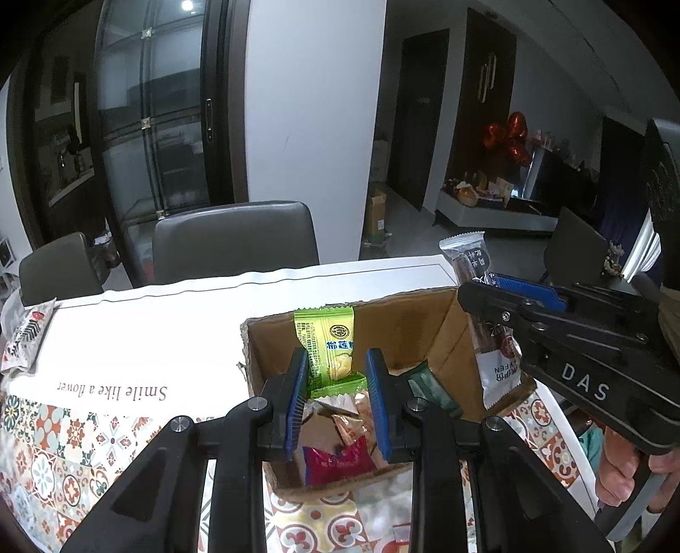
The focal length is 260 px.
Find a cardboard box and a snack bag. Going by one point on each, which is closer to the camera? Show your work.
Cardboard box: at (374, 219), depth ≈ 141.4 cm
Snack bag: at (324, 331), depth ≈ 12.6 cm
Compare the depths: 12.6 < 141.4
Closer: snack bag
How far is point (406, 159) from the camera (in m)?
2.782
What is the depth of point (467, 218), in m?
2.007
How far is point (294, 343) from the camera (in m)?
0.247
